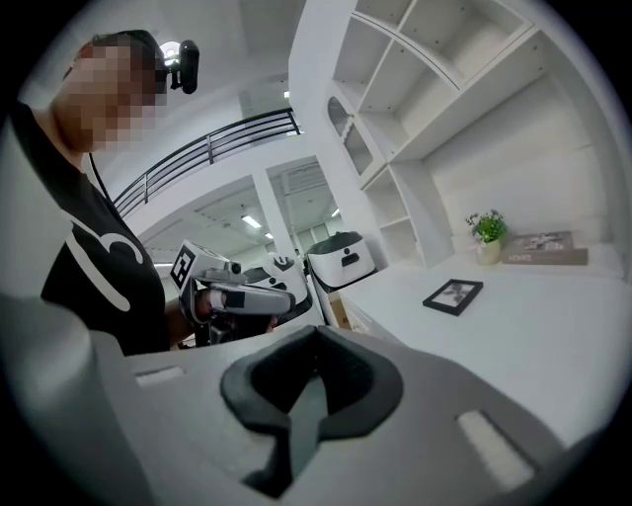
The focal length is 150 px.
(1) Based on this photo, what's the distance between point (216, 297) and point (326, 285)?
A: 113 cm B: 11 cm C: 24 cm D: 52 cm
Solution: A
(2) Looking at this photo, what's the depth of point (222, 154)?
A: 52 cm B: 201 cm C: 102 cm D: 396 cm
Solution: B
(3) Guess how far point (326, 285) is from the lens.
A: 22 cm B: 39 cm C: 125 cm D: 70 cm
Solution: C
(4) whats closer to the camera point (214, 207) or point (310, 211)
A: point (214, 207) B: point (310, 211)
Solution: A
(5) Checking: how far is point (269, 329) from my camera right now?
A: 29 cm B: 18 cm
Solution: B
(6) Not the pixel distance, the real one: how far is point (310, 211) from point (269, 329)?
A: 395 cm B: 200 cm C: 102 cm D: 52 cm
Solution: A
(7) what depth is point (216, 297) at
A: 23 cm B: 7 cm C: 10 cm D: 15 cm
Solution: D
